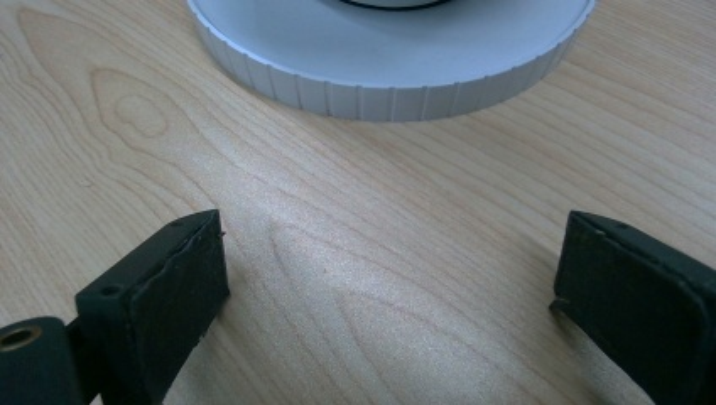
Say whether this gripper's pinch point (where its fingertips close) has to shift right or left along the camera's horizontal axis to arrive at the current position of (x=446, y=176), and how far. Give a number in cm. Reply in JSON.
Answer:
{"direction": "right", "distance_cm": 1.9}

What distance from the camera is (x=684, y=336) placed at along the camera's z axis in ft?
0.173

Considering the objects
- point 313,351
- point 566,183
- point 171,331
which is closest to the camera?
point 171,331

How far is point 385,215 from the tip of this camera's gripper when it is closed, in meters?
0.005

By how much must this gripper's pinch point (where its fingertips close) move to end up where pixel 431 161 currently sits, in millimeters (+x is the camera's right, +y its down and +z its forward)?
(15, -20, 4)

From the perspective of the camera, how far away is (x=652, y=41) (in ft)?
0.464

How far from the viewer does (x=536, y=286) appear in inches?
3.84

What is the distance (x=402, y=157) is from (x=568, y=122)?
5.8 cm

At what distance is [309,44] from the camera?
123 millimetres

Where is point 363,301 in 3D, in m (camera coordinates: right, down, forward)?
(0.002, 0.026, 0.096)

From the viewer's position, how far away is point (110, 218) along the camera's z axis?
10.9cm

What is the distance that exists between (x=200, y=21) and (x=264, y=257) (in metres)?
0.089

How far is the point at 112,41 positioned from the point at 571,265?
177 mm

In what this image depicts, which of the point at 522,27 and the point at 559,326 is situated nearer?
the point at 559,326

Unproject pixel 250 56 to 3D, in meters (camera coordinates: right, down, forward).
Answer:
(-0.035, -0.047, 0.119)

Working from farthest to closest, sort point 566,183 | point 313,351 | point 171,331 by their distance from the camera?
point 566,183 → point 313,351 → point 171,331

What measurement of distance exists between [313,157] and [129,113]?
0.225ft

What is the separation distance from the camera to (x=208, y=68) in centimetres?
13.8

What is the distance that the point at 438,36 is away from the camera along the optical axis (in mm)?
125

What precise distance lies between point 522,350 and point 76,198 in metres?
0.135

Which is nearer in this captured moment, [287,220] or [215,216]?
[215,216]

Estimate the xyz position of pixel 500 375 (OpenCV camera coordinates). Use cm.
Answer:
(3.4, 4.2, 8.7)

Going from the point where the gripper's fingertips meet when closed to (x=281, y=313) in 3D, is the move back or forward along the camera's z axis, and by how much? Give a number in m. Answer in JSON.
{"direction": "back", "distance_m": 0.017}

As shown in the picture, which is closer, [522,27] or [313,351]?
[313,351]

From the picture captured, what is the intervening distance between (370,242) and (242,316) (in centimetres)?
3.9

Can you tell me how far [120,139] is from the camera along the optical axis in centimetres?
12.3

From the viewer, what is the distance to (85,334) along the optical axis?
55 millimetres
